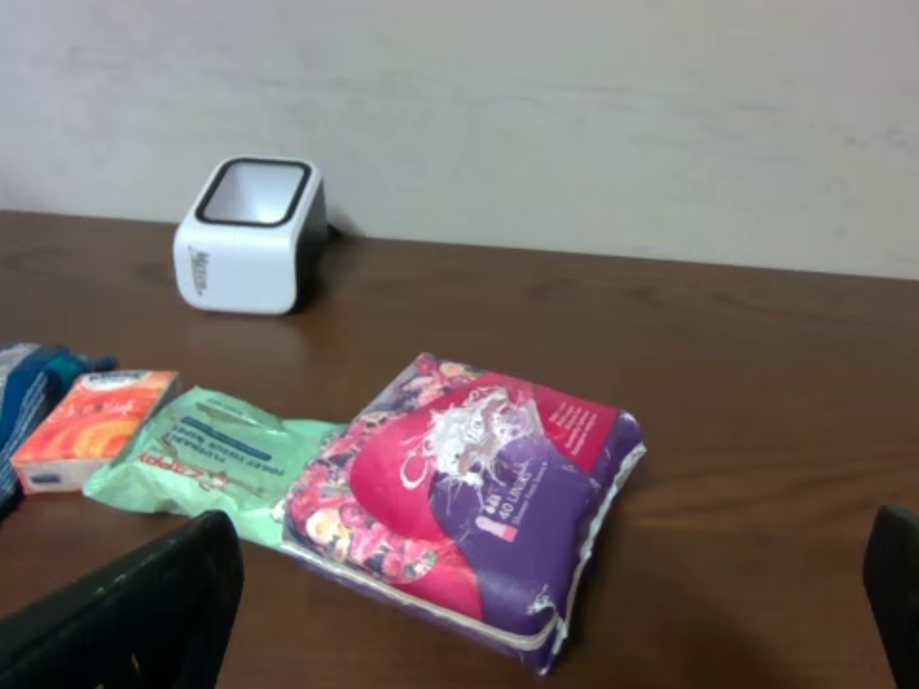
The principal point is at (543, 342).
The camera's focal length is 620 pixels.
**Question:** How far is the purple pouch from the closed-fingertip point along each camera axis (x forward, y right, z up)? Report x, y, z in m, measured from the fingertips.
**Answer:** (0.149, -0.037, -0.029)

